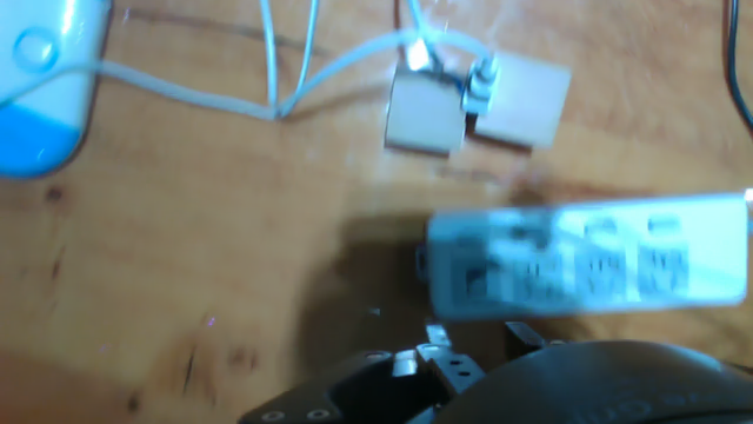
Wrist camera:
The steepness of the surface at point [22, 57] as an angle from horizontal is 8°.
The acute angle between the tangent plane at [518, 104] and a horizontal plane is 2°.
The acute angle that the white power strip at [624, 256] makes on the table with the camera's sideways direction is 4°.
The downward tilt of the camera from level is 84°.
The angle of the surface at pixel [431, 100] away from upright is 89°.
